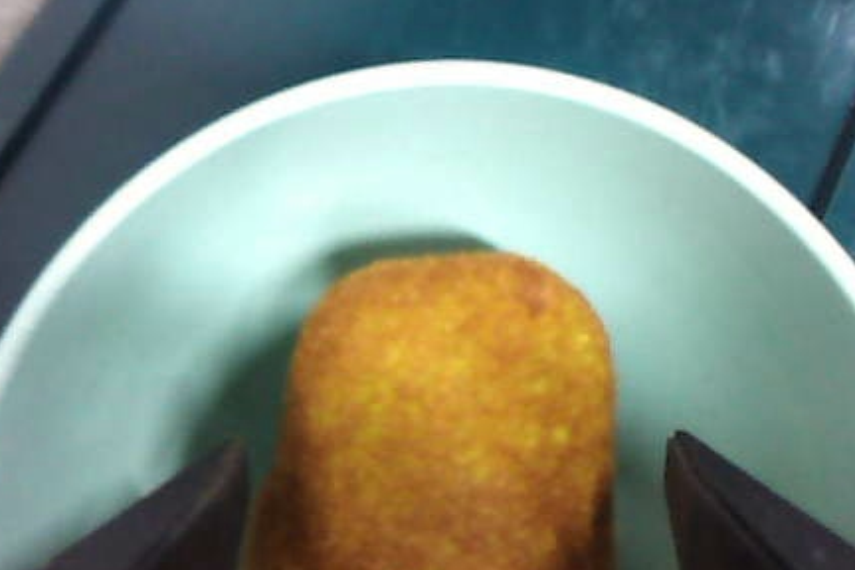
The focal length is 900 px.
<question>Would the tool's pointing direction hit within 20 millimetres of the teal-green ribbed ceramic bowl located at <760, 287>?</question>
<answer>nope</answer>
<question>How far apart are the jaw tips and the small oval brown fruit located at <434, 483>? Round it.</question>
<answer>1 centimetre</answer>
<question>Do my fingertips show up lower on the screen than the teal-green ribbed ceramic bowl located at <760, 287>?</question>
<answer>yep</answer>
